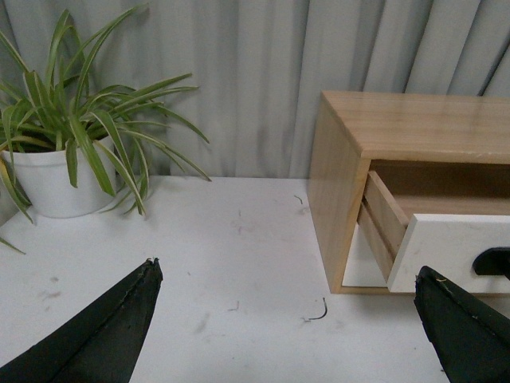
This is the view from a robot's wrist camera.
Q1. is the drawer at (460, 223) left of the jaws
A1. no

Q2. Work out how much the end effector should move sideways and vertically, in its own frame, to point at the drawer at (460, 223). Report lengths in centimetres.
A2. 14.8 cm to the right, 6.9 cm down

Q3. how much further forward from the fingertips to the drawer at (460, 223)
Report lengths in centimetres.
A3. 11.9 cm

